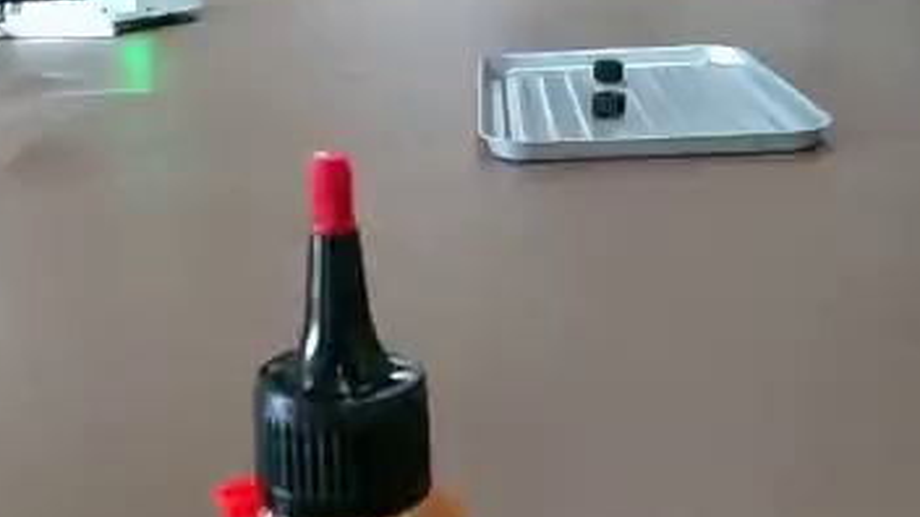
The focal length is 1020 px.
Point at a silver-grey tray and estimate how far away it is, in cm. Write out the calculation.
Location: (699, 97)
Edges: (478, 107), (805, 96)
Span in pixels = √((805 - 478)² + (107 - 96)²) = 327 px
True span ≈ 20.1 cm
Depth = focal length · true span / span in pixels = 1020 · 20.1 / 327 = 62.7 cm
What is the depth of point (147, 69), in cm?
90.8
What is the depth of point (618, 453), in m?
0.29
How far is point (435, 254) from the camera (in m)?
0.44
